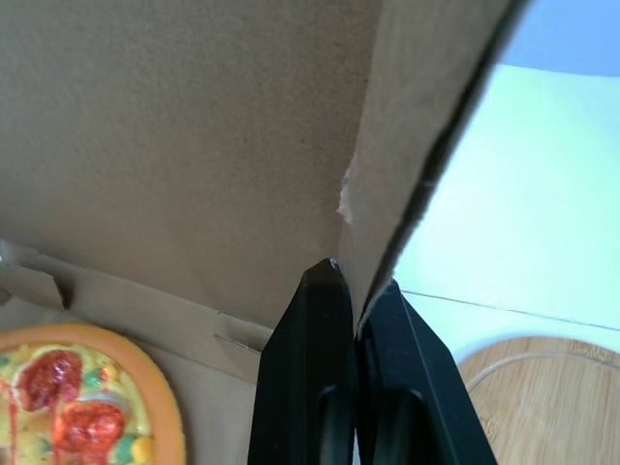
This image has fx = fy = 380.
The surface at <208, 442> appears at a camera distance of 20 centimeters.
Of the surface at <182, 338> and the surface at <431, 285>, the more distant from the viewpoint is the surface at <431, 285>.
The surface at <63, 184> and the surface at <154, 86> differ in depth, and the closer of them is the surface at <154, 86>.
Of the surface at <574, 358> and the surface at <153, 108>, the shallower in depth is the surface at <153, 108>.
